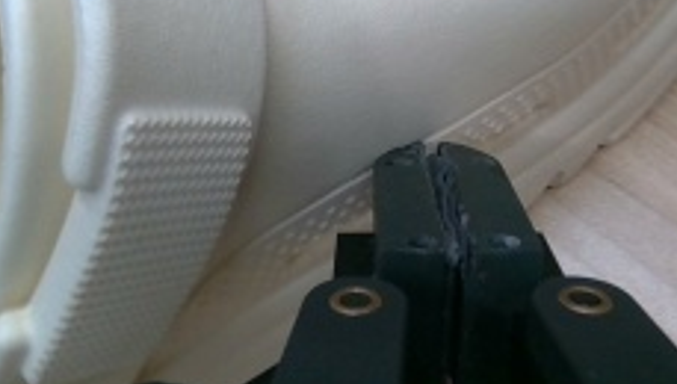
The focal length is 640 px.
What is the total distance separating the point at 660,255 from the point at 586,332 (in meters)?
0.07

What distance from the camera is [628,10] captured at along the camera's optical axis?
11.3 cm

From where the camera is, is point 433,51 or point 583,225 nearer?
point 433,51

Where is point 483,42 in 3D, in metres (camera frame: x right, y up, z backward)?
(0.022, 0.023, -0.097)

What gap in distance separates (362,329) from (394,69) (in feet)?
0.14

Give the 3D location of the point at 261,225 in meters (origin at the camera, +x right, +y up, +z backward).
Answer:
(-0.011, -0.005, -0.092)

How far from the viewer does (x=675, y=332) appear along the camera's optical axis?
12.3cm

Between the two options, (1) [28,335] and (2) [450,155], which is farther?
(2) [450,155]

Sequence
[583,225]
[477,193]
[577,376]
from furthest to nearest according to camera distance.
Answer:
[583,225] → [477,193] → [577,376]

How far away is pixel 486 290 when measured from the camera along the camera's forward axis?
76 millimetres

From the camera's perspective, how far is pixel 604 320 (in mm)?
68

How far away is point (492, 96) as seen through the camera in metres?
0.10

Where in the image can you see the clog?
[418, 1]

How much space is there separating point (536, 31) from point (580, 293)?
1.83 inches

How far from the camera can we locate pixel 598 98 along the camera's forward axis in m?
0.12

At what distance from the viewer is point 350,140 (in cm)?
9.3

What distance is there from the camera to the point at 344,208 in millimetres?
101

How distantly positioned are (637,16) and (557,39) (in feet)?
0.08
